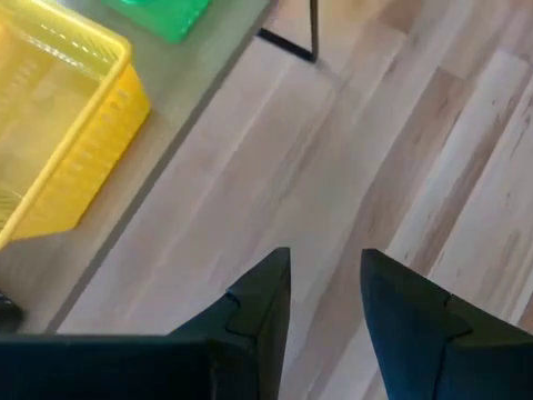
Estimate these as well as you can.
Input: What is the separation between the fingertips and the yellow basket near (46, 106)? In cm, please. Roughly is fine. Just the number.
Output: 23
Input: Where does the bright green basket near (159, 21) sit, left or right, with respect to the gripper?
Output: left
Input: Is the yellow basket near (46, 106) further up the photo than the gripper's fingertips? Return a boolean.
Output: True
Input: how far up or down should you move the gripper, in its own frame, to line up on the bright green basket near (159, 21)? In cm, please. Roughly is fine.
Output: 9 up
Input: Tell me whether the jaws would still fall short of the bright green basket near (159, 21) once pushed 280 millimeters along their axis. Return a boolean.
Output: False
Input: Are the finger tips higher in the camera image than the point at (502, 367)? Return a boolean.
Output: True
